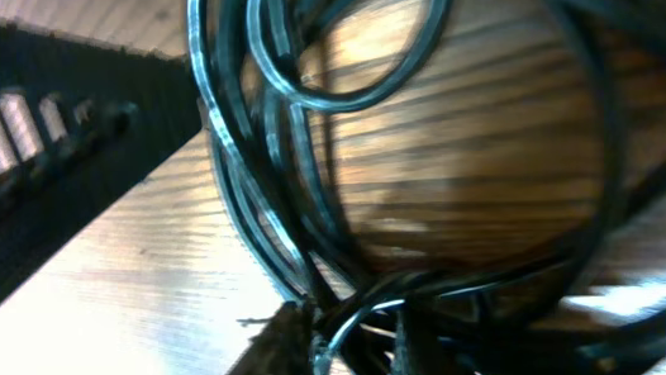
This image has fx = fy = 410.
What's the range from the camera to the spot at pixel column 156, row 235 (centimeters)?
18.4
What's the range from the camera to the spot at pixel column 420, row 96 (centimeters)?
8.8
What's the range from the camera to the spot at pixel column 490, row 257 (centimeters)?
9.7
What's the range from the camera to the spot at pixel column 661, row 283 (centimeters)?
7.7
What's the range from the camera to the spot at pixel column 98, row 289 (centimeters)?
25.7
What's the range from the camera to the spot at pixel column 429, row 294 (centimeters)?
10.2
